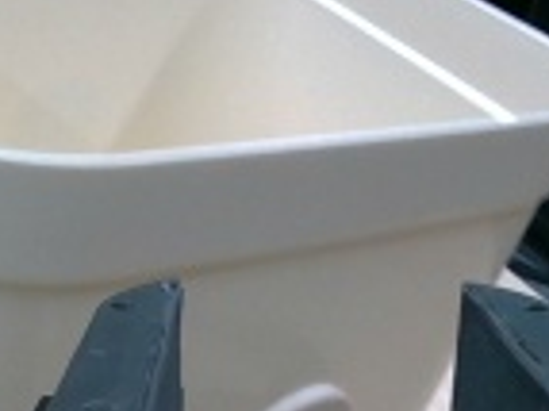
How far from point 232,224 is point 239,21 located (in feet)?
0.605

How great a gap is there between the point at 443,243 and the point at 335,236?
1.35 inches

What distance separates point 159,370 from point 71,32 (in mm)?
222

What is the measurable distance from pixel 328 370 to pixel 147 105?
0.515 feet

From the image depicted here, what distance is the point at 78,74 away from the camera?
291 millimetres

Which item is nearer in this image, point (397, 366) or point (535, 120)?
point (535, 120)

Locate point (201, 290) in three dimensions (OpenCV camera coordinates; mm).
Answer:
(-12, 14, 138)

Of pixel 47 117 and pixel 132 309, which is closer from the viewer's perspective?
pixel 132 309

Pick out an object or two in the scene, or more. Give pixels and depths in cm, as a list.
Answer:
- bin [205, 220]: 12.2 cm

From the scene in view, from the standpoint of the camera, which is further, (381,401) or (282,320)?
(381,401)

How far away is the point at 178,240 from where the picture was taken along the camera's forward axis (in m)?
0.118

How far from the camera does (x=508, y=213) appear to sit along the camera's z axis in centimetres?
18.4

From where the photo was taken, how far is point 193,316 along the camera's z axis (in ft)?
0.465

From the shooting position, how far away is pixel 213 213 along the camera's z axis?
0.125m

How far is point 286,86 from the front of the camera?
0.955ft

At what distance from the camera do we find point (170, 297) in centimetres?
10.0

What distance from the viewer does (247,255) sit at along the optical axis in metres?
0.137

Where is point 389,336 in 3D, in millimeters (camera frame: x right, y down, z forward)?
(26, 30, 189)
